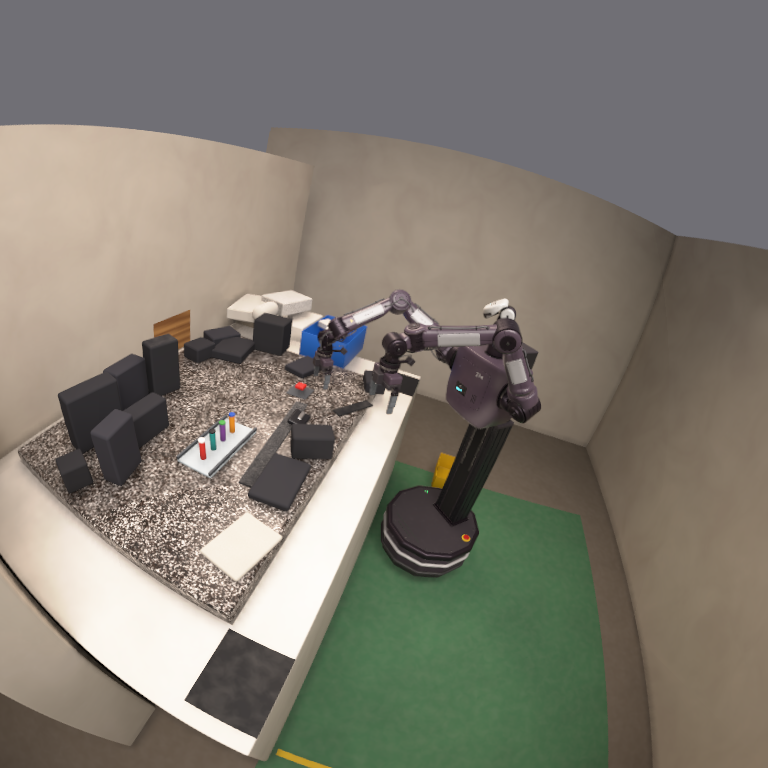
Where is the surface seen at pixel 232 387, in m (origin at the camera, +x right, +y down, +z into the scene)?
(-0.685, 0.016, 1.546)

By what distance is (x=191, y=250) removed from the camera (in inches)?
64.75

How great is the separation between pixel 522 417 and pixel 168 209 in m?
1.775

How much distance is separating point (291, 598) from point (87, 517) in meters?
0.650

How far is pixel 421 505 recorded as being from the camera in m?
1.905

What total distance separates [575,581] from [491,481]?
1.006m

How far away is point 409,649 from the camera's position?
4.496 feet

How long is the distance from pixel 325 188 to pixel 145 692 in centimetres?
352.7

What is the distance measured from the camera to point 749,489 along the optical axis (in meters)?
1.105

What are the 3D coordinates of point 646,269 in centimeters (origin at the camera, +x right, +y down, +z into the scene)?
(232.2, -101.3, 251.9)

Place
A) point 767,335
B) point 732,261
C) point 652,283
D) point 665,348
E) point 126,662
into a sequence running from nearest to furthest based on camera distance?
1. point 126,662
2. point 767,335
3. point 732,261
4. point 665,348
5. point 652,283

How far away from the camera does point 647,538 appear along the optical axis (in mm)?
1844

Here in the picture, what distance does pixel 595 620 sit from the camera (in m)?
1.575

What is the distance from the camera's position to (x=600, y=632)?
58.94 inches

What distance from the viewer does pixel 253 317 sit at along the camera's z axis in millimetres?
2020

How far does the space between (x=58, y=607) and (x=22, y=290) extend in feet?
3.361

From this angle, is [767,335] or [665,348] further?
[665,348]

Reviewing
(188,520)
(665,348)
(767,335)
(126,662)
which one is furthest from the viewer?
(665,348)

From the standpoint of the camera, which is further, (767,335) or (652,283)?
(652,283)

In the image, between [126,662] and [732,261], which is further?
[732,261]

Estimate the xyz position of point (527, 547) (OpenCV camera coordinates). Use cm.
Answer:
(93.0, 105.9, 206.5)

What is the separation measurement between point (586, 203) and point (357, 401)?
8.361 ft

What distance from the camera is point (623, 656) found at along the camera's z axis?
133.9cm
